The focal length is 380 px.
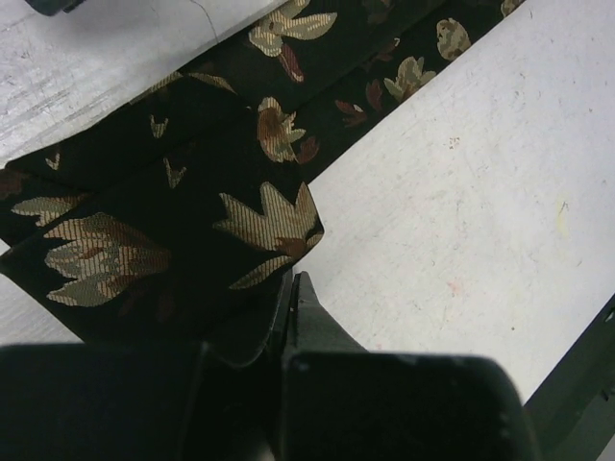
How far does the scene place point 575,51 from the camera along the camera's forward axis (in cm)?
21.7

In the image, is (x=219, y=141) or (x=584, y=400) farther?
(x=584, y=400)

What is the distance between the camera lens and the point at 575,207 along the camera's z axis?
24.4 cm

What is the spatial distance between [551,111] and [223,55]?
0.194 meters

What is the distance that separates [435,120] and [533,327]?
0.161 m

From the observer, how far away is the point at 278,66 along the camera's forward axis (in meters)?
0.127

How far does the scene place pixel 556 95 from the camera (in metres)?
0.216

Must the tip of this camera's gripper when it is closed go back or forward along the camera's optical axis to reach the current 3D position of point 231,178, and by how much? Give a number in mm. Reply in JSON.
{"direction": "back", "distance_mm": 52}

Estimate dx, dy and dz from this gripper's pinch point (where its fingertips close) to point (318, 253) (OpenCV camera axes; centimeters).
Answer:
(1.1, -0.9, 1.3)

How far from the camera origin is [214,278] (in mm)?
94

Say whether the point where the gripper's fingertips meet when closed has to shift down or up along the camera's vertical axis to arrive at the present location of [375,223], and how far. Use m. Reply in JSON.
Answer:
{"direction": "up", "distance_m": 0.022}

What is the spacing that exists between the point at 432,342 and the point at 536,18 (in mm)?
181

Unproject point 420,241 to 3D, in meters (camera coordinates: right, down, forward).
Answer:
(0.057, 0.003, 0.187)

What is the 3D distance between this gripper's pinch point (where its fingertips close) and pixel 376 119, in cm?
7.4

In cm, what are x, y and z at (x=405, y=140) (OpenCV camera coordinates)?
(4.6, -4.3, 17.3)

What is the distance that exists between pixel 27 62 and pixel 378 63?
0.119 metres

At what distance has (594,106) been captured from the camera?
0.234 meters

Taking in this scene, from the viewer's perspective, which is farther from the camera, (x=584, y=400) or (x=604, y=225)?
(x=584, y=400)

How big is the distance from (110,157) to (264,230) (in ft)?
0.131

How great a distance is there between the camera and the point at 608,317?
290 millimetres

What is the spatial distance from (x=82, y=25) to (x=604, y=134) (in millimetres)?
295

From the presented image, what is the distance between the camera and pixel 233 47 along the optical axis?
12.2 centimetres

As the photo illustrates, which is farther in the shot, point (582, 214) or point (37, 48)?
point (582, 214)

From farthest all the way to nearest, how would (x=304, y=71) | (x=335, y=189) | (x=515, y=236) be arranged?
(x=515, y=236), (x=335, y=189), (x=304, y=71)

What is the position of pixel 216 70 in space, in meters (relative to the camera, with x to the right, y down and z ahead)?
(-0.028, -0.053, 0.120)

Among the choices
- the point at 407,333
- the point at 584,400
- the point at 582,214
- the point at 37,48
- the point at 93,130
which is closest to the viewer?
the point at 93,130

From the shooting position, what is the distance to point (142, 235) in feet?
0.289
